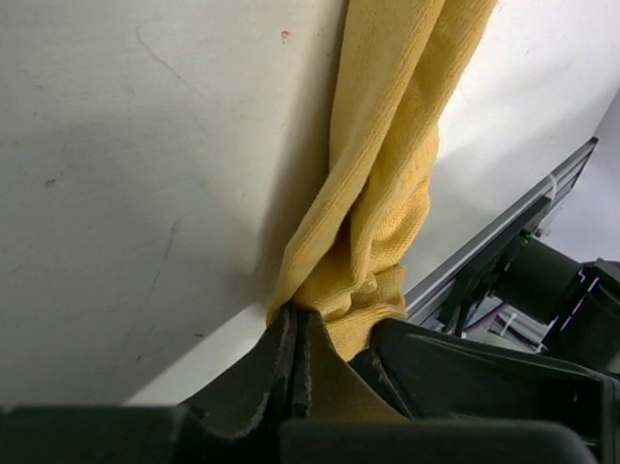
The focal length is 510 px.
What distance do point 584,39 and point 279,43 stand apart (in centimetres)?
28.3

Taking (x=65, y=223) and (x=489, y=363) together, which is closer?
(x=65, y=223)

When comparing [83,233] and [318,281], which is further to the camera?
[318,281]

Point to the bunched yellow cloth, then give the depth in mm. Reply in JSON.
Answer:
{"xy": [392, 165], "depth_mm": 130}

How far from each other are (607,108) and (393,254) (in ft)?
1.892

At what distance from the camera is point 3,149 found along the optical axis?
75 mm

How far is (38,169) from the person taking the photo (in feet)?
0.266

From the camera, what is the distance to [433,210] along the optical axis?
0.839 ft

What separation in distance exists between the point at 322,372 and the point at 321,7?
0.256 ft

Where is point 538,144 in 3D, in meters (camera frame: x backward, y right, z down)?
(-0.373, 0.169, -0.065)

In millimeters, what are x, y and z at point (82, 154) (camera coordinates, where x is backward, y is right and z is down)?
(-86, -38, -13)

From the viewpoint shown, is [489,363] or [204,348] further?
[489,363]

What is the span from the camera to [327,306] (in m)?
0.147

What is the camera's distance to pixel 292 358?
0.102 metres

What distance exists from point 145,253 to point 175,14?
0.159 ft

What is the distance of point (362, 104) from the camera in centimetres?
12.1

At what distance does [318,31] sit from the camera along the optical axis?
0.117 metres

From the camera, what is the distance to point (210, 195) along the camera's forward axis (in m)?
0.116
